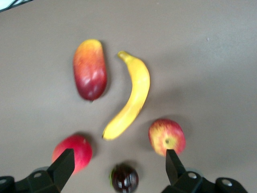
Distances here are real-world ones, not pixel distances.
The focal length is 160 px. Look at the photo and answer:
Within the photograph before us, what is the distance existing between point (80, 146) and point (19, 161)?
186mm

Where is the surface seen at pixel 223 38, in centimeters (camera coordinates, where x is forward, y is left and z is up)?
(32.6, -19.8, 12.6)

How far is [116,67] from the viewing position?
341mm

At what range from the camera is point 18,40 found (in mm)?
339

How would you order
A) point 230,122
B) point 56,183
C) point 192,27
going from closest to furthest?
point 56,183
point 192,27
point 230,122

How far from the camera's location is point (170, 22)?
0.326 metres

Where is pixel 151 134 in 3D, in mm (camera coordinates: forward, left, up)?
(310, -43, -72)

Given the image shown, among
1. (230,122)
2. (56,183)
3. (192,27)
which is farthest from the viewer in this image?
(230,122)

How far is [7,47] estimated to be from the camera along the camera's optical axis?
34.2 centimetres

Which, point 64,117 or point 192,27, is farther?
point 64,117

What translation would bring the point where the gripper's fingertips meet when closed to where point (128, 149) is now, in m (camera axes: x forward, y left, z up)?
(0.199, -0.008, -0.057)

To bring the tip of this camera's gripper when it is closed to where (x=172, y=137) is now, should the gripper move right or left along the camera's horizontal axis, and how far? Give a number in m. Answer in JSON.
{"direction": "right", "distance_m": 0.090}

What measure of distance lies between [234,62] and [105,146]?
1.121 feet

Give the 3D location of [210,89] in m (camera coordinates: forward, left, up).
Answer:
(0.340, -0.176, 0.018)

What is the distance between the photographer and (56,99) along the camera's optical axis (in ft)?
1.159

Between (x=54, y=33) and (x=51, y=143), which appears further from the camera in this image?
(x=51, y=143)

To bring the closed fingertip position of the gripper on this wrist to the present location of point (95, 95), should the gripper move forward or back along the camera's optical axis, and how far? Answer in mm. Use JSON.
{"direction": "forward", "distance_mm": 143}

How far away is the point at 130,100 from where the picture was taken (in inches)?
12.34

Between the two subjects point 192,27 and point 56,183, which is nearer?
point 56,183

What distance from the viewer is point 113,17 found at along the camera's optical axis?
0.328 meters

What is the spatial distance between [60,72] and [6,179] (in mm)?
281

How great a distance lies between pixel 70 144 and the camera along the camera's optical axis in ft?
1.019

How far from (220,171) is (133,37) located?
0.367m

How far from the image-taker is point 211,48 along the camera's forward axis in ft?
1.080

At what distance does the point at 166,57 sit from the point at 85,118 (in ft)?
0.741

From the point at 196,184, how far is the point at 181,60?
28.3 cm

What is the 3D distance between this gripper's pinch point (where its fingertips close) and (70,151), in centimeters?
5.1
